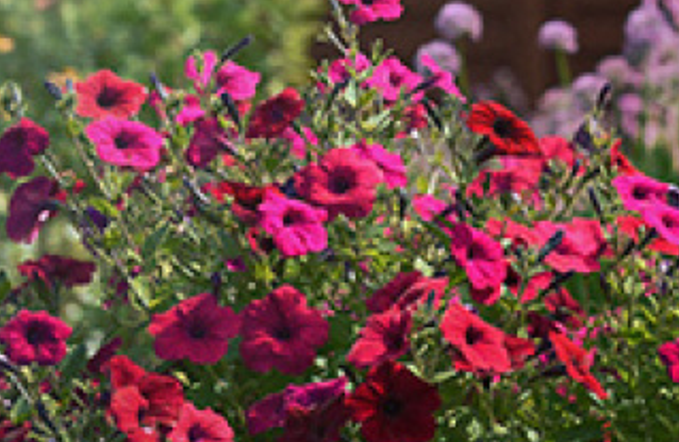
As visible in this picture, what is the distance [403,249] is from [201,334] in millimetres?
295

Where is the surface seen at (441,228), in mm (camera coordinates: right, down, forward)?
(122, 9, 2005)

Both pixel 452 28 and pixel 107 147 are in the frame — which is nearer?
pixel 107 147

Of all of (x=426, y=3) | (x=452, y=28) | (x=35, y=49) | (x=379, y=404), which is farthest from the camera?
(x=426, y=3)

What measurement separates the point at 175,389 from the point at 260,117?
0.37 meters

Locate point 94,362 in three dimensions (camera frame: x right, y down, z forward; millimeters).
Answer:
(-296, 171, 2041)

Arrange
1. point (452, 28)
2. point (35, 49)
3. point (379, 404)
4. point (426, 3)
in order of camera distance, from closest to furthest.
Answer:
point (379, 404)
point (452, 28)
point (35, 49)
point (426, 3)

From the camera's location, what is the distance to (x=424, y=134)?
2.54 meters

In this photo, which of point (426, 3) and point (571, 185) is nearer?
point (571, 185)

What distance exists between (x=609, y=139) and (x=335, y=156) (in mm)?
334

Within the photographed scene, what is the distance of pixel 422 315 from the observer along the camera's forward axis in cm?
184

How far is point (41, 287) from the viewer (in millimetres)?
2099

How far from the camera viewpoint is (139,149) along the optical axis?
6.62 ft

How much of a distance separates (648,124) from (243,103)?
1.86 m

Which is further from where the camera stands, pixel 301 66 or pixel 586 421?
pixel 301 66

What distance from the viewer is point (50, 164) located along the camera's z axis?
2043 mm

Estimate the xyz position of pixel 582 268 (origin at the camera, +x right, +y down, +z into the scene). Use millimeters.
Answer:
(282, 56, 1951)

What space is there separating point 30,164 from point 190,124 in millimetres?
209

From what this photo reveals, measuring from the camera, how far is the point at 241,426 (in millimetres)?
2025

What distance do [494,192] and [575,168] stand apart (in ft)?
0.34

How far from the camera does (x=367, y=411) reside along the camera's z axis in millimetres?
1816

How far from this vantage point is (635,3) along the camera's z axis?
8677mm

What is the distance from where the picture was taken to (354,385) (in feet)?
6.57
